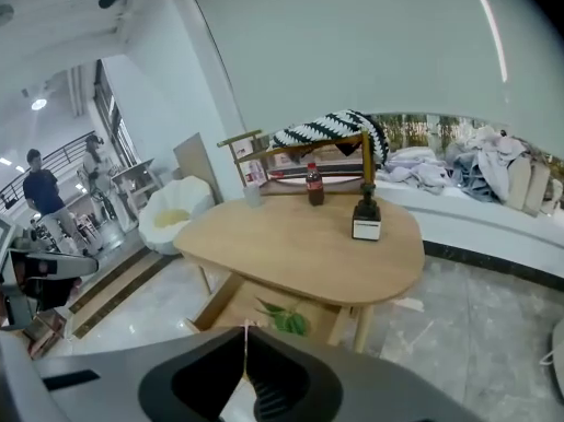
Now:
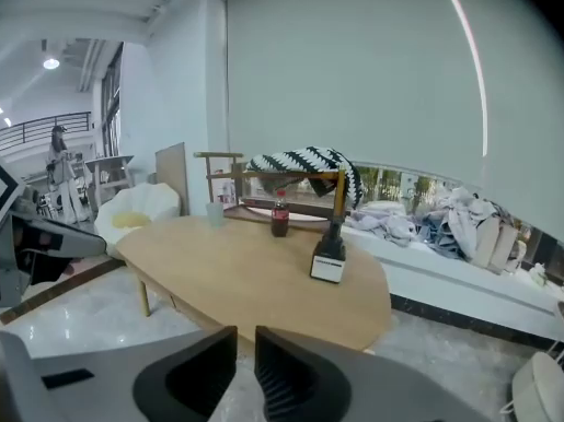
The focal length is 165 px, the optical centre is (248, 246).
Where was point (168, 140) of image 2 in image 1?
[181, 134]
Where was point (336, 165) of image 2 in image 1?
[358, 127]
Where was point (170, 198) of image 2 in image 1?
[201, 188]
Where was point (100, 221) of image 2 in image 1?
[143, 225]
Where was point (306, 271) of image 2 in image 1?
[347, 234]
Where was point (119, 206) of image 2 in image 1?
[156, 207]
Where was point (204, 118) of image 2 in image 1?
[212, 104]
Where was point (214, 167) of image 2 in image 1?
[237, 150]
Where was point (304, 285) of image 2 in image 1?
[348, 247]
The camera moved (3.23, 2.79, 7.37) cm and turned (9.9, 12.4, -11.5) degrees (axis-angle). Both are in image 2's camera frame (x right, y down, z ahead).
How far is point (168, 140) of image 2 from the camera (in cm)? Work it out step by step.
Same point in image 1: (181, 134)
Lens distortion: too large to triangulate
Depth ~ 144.3 cm
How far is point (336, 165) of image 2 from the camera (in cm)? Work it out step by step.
Same point in image 1: (358, 127)
Lens distortion: too large to triangulate
Depth ~ 51.2 cm
